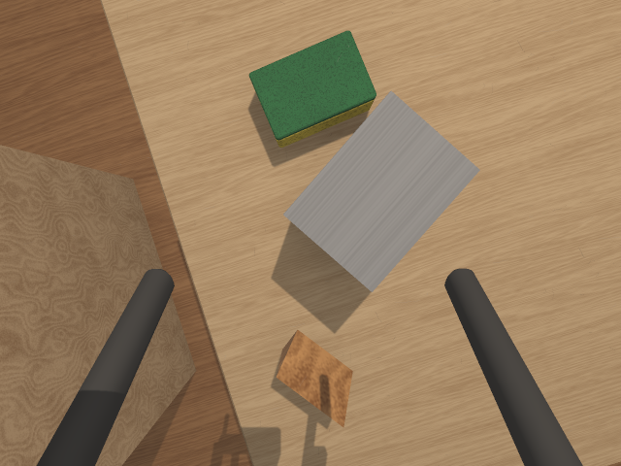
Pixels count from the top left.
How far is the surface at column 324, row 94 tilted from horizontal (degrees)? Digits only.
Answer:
0
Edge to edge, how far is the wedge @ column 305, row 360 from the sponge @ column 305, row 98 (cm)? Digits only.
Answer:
17.4
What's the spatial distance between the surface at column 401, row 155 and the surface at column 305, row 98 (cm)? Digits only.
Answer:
10.8
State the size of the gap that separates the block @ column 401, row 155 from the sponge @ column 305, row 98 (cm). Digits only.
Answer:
1.8
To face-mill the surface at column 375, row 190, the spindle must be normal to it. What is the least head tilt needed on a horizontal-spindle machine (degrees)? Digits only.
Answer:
90
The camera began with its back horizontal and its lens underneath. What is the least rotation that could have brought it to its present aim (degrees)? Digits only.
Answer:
2
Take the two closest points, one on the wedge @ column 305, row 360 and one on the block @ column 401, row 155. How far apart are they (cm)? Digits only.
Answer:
7.7
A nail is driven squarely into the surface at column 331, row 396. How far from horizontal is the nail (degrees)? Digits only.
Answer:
24
